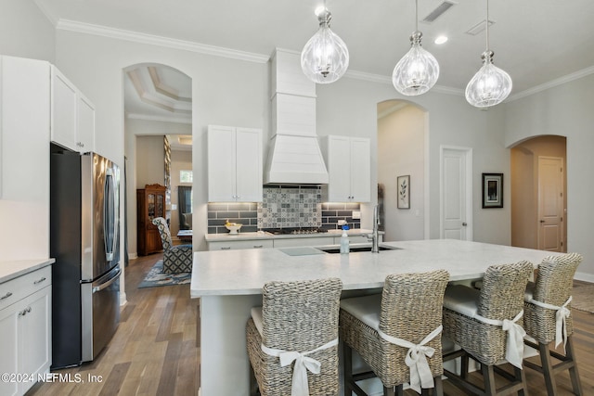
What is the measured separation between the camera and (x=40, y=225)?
2.26m

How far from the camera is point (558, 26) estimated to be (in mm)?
3613

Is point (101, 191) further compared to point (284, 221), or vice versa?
point (284, 221)

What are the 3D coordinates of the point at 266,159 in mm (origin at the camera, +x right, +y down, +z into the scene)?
(-437, -564, 4402)

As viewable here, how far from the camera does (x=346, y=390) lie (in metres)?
1.87

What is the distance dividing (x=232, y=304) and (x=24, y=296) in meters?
1.42

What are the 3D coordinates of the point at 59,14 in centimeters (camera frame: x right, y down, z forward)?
(-264, -205, 339)

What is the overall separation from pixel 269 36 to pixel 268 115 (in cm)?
103

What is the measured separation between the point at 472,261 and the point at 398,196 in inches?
171

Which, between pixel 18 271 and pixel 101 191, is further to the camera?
pixel 101 191

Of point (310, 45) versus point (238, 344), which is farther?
point (310, 45)

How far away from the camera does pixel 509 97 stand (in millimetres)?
5863

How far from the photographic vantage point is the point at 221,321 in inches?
68.4

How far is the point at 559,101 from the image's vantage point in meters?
5.16

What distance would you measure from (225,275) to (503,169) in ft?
20.8

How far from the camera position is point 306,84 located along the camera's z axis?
14.1 feet

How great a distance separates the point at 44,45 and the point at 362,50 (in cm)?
376

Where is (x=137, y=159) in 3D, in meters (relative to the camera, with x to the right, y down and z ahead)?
(-4.11, -1.01, 7.86)

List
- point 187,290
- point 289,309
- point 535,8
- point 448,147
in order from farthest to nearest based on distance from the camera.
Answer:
1. point 448,147
2. point 187,290
3. point 535,8
4. point 289,309

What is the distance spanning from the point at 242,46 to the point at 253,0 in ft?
3.30

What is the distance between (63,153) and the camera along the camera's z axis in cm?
242

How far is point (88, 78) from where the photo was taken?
12.0ft

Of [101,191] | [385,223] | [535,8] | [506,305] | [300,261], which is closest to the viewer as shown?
[506,305]
